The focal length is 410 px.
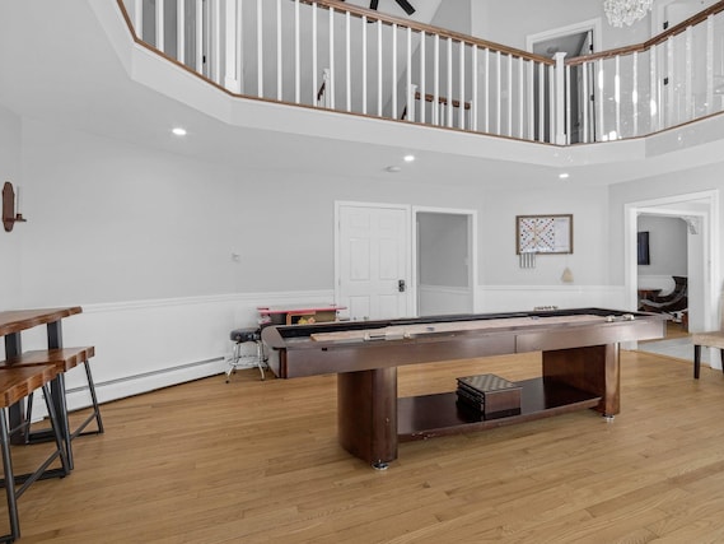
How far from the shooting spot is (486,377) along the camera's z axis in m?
3.13

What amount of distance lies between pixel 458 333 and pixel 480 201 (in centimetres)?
433

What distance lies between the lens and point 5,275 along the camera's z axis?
10.4 ft

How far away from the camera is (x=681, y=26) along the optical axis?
13.5 feet

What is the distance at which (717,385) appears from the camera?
13.2 feet

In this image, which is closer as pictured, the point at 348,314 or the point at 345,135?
the point at 345,135

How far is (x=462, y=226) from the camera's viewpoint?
22.4 ft

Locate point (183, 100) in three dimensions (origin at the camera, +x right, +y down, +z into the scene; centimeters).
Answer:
(-130, -126, 300)

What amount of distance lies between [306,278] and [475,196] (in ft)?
9.78

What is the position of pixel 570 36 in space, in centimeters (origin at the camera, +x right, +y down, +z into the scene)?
(335, -377, 642)

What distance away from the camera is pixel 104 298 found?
12.8ft

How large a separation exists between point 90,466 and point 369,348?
1.93 meters

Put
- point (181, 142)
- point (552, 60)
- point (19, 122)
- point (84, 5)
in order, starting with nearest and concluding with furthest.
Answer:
point (84, 5), point (19, 122), point (181, 142), point (552, 60)

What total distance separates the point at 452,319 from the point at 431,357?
860mm

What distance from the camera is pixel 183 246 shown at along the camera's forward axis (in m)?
4.50

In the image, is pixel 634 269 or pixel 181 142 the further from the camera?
pixel 634 269

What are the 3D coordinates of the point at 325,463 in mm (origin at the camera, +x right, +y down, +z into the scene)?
(-231, 1205, 2564)

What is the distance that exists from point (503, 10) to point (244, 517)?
7406mm

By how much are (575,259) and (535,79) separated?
3.08m

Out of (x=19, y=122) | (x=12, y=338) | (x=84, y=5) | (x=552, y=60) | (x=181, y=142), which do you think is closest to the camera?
(x=84, y=5)

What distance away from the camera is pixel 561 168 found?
487cm

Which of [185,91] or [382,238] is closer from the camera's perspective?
[185,91]

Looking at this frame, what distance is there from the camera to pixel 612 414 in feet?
10.3
